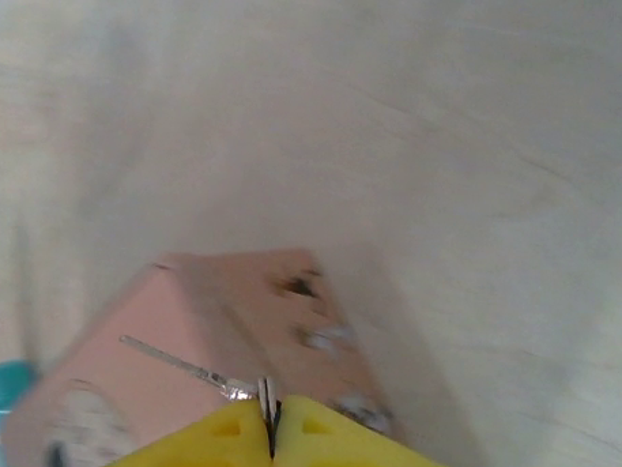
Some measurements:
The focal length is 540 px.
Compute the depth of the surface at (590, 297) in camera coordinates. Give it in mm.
Approximately 194 mm.
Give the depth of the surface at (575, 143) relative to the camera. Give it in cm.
19.4 cm.
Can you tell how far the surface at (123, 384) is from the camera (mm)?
About 232 mm from the camera.
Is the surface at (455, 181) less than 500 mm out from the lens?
yes
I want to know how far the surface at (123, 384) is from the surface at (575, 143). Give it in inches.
They're about 8.1 in apart.
